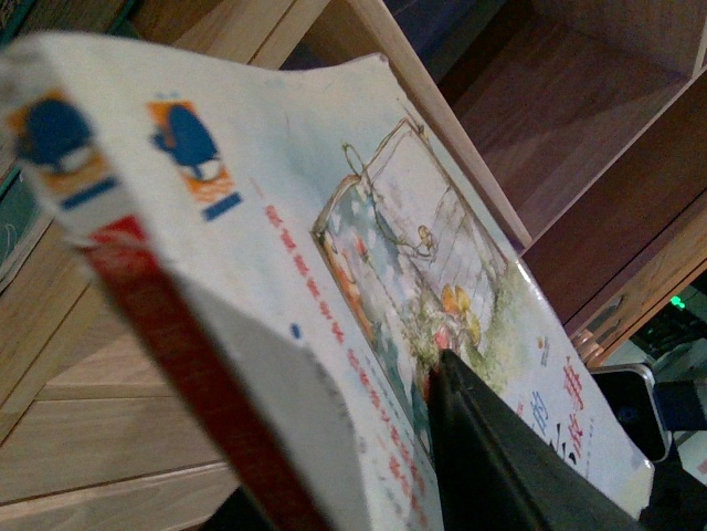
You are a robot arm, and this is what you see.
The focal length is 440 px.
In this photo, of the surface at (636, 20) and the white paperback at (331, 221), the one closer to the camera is the white paperback at (331, 221).
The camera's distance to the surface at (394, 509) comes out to 67 millimeters.
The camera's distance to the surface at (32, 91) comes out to 54 millimeters.
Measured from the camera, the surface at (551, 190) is 664 millimeters away.
